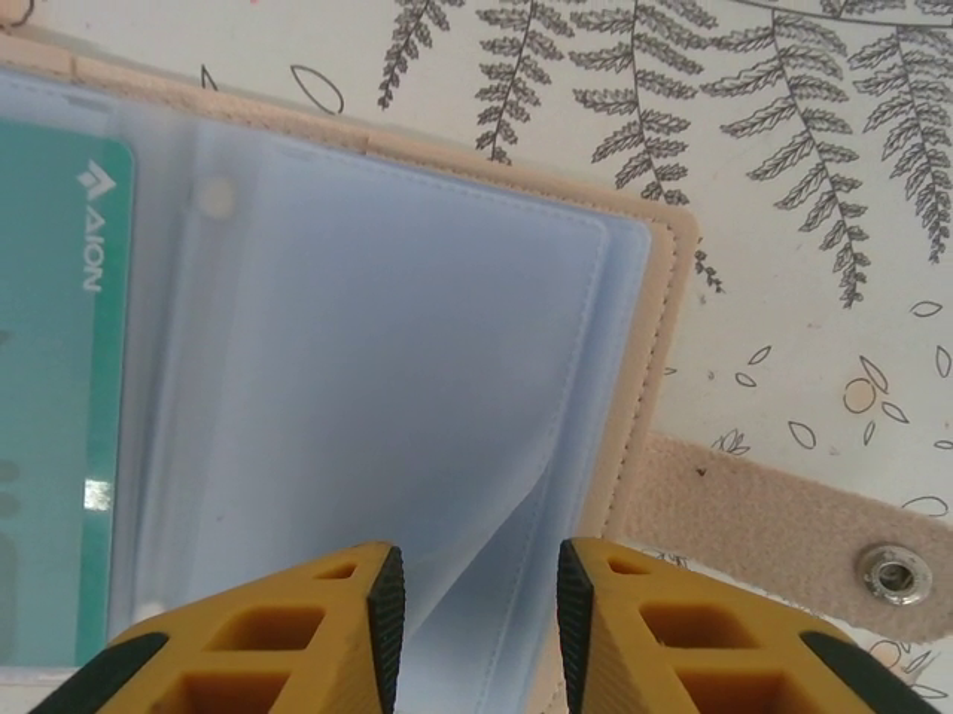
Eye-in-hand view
**Question:** Figure out the three-component gripper-frame offset to the teal card at (61,388). Answer in cm.
**Answer:** left 7, up 3, forward 1

**Question:** Figure out the three-component gripper-frame offset to the metal snap at (894,573). Answer in cm.
**Answer:** right 9, down 2, forward 2

**Question:** Figure out the three-component gripper-frame offset to the opened card holder at (445,344). Answer in cm.
**Answer:** left 1, up 3, forward 2

**Question:** Where does the tan strap at (776,542) sit, left or right, with respect to the gripper?
**Answer:** right

**Question:** In the approach direction, what's the distance between the fingertips and the tan strap at (776,542)? Answer in cm. Just the number.
**Answer:** 2

